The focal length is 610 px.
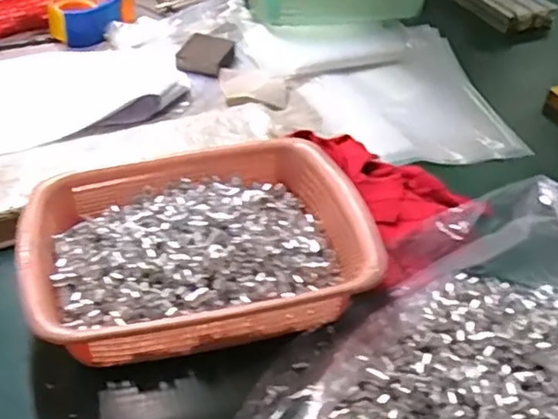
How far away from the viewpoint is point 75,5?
37.42 inches

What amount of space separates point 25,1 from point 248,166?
0.523 meters

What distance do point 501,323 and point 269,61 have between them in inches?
21.94

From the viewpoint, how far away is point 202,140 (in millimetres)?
701

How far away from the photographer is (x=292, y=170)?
24.38 inches

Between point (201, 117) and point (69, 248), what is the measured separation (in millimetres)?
255

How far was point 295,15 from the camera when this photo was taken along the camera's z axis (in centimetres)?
93.4

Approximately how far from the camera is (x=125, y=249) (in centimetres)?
53.1

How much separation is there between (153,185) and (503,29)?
26.80 inches

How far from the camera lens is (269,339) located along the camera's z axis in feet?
1.680

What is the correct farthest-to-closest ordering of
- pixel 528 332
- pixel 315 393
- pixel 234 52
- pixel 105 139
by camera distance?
pixel 234 52, pixel 105 139, pixel 528 332, pixel 315 393

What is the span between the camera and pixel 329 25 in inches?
37.03

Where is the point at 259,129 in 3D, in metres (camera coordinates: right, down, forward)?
(-0.025, -0.092, 0.719)

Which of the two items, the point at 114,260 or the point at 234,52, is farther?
the point at 234,52

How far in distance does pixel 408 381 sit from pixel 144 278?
22.8 cm

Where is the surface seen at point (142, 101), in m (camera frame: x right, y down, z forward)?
(-0.176, -0.137, 0.769)

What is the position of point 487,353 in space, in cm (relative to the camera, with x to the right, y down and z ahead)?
(16.3, 11.5, 49.5)

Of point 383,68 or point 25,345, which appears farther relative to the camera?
point 383,68

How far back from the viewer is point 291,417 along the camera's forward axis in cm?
44.5

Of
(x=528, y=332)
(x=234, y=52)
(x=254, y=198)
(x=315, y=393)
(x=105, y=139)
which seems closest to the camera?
(x=315, y=393)

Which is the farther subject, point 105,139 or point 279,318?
point 105,139

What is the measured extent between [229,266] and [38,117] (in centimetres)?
65.1

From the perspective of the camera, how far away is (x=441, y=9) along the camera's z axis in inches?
38.97
